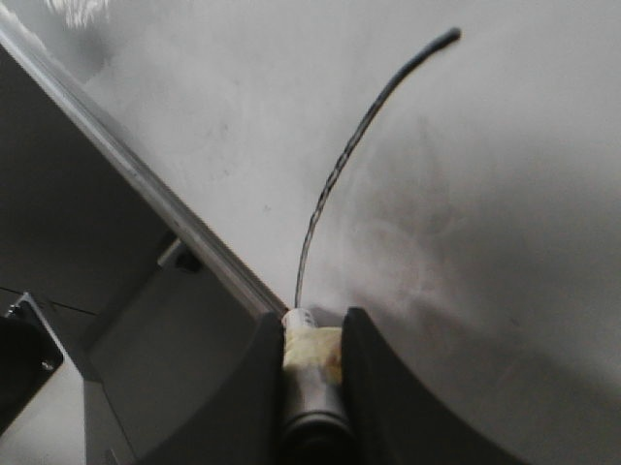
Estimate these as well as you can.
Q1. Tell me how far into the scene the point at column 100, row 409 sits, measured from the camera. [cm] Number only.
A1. 39.4

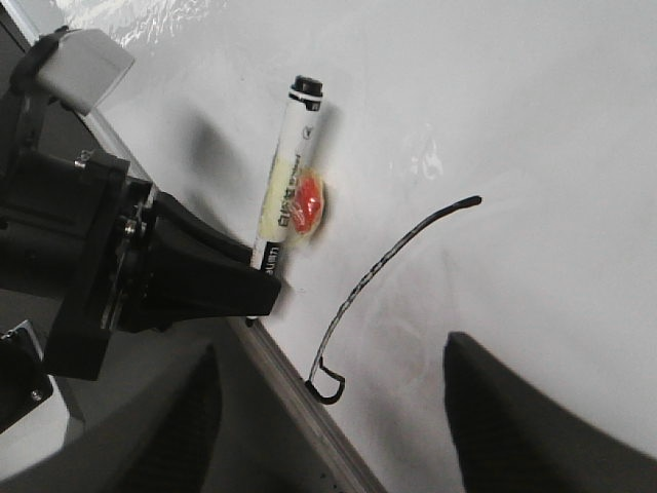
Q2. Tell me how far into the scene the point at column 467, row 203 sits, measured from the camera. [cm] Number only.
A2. 20.9

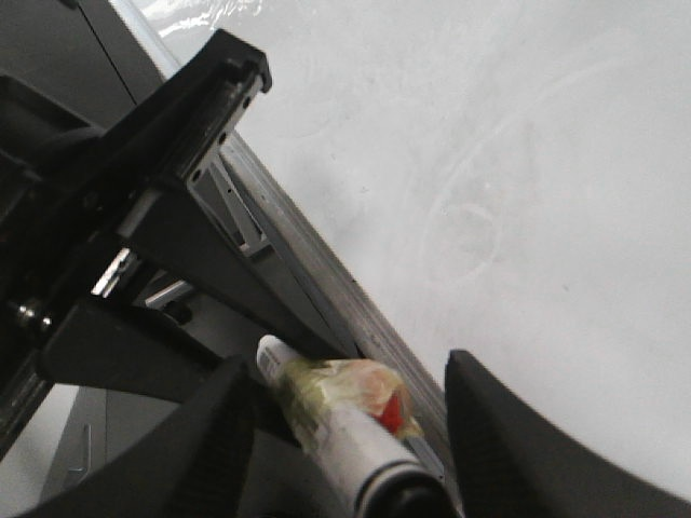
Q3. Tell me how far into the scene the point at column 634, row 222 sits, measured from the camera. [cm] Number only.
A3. 18.7

